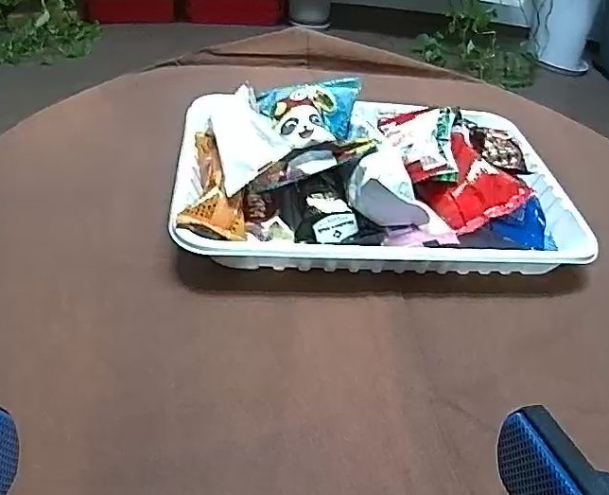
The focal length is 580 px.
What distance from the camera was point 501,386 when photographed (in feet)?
0.980

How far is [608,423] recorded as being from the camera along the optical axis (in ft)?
0.919

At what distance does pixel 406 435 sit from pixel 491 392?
5.8cm

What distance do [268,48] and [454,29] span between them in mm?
1665

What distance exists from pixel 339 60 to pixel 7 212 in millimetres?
388

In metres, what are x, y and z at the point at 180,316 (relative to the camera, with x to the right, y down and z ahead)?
(-0.069, 0.038, 0.316)

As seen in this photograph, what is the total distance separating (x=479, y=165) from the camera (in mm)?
405

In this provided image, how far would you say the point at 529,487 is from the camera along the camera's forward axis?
0.101 meters

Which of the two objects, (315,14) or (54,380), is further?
(315,14)

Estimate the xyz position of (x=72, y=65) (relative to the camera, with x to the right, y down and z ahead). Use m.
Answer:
(-0.759, -0.603, 1.741)

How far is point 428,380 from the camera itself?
299 millimetres

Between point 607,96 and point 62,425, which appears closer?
point 62,425

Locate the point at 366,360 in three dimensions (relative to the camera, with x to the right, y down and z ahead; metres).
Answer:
(0.033, 0.060, 0.305)

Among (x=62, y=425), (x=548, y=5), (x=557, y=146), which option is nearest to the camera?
(x=62, y=425)

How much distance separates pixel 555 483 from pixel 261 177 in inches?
11.62

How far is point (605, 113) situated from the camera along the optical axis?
1.929 metres

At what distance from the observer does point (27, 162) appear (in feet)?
1.399

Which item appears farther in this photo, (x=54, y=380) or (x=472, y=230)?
(x=472, y=230)

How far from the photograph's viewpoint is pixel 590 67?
2269 millimetres

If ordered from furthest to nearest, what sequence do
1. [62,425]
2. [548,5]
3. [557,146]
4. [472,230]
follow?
[548,5] > [557,146] > [472,230] > [62,425]

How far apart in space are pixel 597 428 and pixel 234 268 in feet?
0.766

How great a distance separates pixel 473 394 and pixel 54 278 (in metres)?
0.251

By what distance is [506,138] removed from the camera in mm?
459
